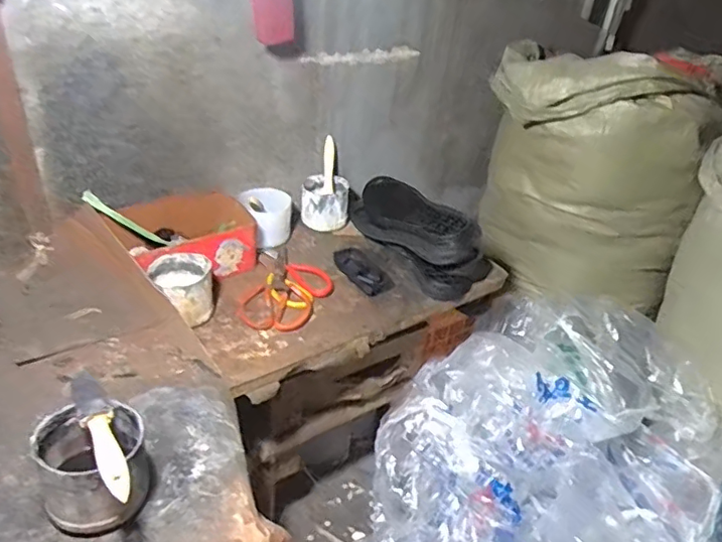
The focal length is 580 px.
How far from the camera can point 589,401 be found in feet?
3.179

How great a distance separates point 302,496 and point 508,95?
2.909 feet

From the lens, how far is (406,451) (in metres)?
1.040

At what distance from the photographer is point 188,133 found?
2.924 ft

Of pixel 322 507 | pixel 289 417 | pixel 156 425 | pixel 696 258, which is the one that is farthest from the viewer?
pixel 322 507

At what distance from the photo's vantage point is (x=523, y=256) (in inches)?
49.45

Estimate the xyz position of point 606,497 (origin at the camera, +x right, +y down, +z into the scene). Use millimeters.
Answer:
(388, 357, 913)

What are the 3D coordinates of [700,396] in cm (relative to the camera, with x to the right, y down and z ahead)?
(61.6, 22.8, 105.0)

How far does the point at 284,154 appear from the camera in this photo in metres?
1.037

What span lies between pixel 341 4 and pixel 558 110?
39.7 cm

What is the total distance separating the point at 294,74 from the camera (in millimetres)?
941

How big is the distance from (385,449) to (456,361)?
0.682ft

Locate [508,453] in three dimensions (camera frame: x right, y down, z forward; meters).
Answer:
(0.240, 0.299, 0.945)

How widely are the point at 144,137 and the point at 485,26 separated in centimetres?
68.4

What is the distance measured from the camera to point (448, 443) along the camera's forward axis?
99.8cm

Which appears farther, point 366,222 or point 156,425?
point 366,222

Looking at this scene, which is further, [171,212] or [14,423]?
[171,212]

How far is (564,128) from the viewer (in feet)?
3.215

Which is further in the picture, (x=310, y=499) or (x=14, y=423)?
(x=310, y=499)

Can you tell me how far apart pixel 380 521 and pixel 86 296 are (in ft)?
2.010

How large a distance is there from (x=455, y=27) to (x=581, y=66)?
10.68 inches

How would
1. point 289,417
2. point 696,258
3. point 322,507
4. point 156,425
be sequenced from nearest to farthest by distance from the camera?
1. point 156,425
2. point 289,417
3. point 696,258
4. point 322,507

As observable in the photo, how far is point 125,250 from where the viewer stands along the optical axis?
86.0 centimetres
